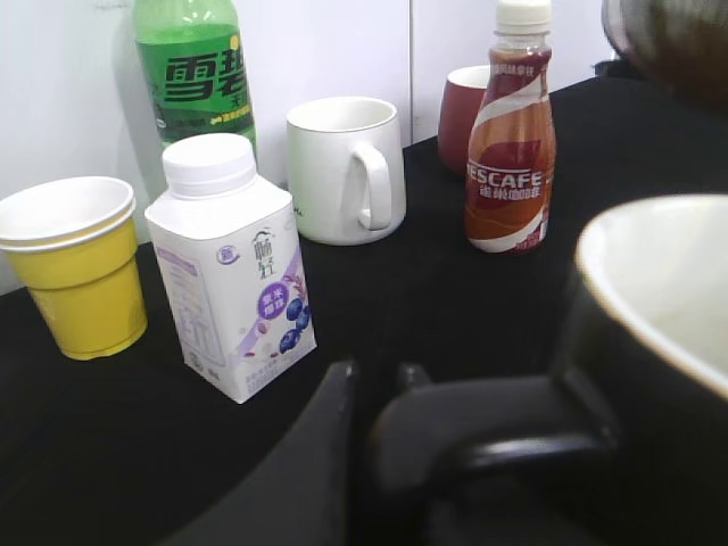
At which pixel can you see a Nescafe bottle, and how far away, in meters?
[511,148], 0.356 meters

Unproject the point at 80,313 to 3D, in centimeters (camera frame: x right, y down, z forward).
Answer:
(-14.9, 3.1, 29.6)

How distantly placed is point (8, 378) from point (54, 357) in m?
0.023

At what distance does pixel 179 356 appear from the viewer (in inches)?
12.16

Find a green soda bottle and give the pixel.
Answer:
(195, 68)

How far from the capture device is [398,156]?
0.408 m

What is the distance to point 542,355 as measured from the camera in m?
0.298

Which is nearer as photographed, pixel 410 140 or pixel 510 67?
pixel 510 67

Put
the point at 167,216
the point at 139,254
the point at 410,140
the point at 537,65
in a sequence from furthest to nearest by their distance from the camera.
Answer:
1. the point at 410,140
2. the point at 139,254
3. the point at 537,65
4. the point at 167,216

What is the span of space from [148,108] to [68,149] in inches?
2.35

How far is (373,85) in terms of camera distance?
52.8cm

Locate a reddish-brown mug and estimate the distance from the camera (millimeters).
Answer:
(466, 114), 479 millimeters

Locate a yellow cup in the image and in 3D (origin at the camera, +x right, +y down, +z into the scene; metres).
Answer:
(74,262), at (-0.143, 0.004, 0.279)

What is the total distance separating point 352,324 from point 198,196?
0.406 feet

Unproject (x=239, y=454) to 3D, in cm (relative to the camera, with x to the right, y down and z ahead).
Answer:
(-5.5, 8.9, 24.9)

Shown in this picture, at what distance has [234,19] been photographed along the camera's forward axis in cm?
33.7

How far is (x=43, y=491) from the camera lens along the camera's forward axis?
0.237m

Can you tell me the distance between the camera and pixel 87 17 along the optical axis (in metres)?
0.350

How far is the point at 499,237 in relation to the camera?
381 mm

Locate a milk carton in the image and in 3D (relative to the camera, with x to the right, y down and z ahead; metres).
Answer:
(233,273), at (-0.058, 0.009, 0.249)

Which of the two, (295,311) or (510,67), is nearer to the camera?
(295,311)

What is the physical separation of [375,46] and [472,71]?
0.096 meters

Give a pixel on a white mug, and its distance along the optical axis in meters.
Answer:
(342, 166), 0.381 meters
